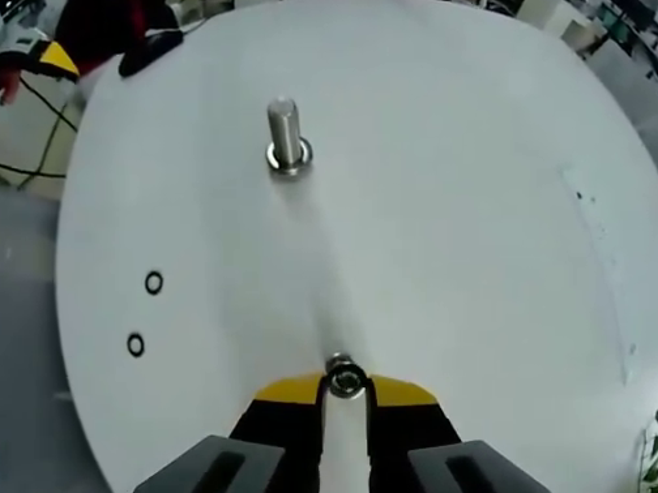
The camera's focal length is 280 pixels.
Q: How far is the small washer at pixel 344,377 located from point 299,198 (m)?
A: ~0.132 m
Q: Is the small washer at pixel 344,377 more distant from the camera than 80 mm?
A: yes
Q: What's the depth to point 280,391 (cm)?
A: ~8.6 cm
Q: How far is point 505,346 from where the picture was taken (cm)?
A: ~17.5 cm
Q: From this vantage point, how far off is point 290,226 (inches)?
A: ~7.8 in
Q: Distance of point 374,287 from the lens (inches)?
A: ~7.4 in
